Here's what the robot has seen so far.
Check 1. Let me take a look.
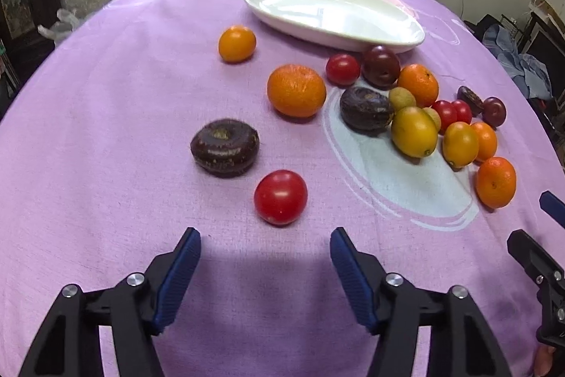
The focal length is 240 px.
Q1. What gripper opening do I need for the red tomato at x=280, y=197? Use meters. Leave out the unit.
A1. 0.027

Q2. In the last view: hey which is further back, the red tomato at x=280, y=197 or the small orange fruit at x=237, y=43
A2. small orange fruit

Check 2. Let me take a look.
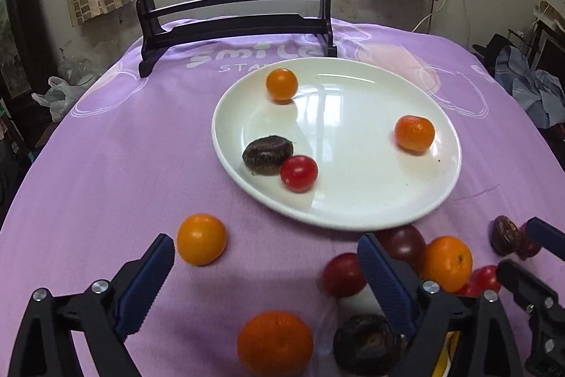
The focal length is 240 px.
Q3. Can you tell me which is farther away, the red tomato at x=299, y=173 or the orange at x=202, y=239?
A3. red tomato

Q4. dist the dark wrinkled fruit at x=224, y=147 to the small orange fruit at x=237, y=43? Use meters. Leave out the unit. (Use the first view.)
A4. 0.121

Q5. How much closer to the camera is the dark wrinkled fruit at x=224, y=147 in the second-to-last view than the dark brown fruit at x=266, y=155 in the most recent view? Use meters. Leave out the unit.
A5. 0.057

